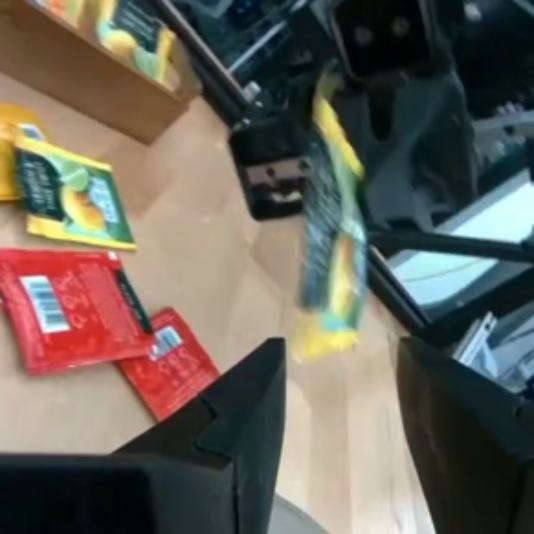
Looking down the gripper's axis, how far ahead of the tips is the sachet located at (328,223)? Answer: Approx. 2.1 in
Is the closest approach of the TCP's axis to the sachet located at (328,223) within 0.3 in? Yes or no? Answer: No
